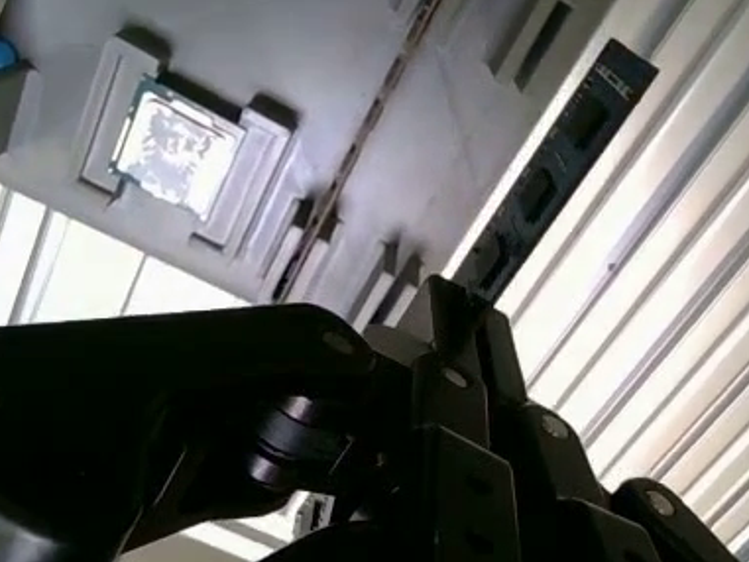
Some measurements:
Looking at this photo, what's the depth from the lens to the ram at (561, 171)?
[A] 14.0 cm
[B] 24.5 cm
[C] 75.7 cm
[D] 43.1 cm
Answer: A
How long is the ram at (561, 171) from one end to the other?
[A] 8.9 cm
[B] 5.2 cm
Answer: B
